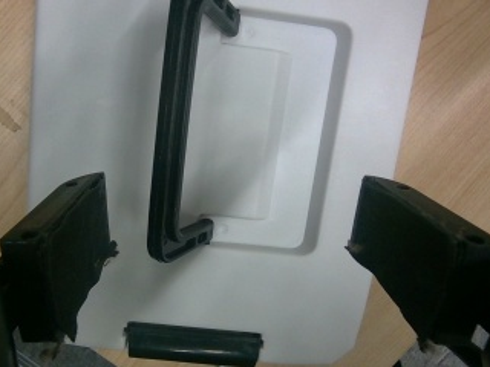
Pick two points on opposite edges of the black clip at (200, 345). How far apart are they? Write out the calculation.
Actual size ≈ 6.9 cm
Edge pixels: (126, 339), (259, 351)
Size in the image = √((259 − 126)² + (351 − 339)²) = 134 px
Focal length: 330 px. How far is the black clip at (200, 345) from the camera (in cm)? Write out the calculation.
Distance from the camera = focal length × actual size ÷ size in the image = 330 × 6.9 ÷ 134 = 17.0 cm
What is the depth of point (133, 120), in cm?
15.8
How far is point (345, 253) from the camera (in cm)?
16.8
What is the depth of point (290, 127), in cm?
16.2
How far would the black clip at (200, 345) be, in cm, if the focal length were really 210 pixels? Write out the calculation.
Distance from the camera = focal length × actual size ÷ size in the image = 210 × 6.9 ÷ 134 = 10.8 cm
